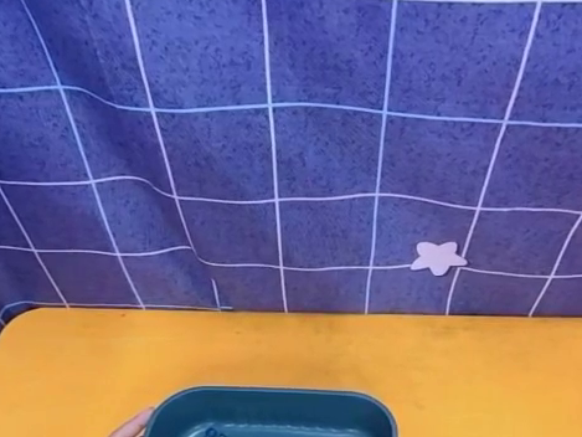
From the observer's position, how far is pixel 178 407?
1.897 feet

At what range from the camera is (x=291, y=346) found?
71.5 cm

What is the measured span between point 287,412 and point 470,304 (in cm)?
28.4

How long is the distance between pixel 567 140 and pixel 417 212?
0.164 metres

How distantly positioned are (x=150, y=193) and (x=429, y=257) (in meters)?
0.324

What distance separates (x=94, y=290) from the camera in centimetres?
77.8

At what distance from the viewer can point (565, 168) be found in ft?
1.808

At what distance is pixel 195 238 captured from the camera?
26.19 inches

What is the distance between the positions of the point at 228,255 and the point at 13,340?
0.320 m

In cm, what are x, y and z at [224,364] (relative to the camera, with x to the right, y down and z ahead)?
(-7.9, 19.4, 69.3)

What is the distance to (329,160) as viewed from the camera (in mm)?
594

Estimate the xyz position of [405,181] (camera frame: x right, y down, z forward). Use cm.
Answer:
(11.5, -4.0, 59.8)

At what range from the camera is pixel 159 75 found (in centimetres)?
52.8

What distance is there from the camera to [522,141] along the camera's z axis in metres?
0.535

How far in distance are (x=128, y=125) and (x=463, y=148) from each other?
1.014 ft

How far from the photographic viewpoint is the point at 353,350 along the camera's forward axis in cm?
70.1

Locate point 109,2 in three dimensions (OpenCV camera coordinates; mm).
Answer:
(-137, -180, 491)

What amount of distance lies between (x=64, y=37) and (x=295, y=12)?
0.635 ft
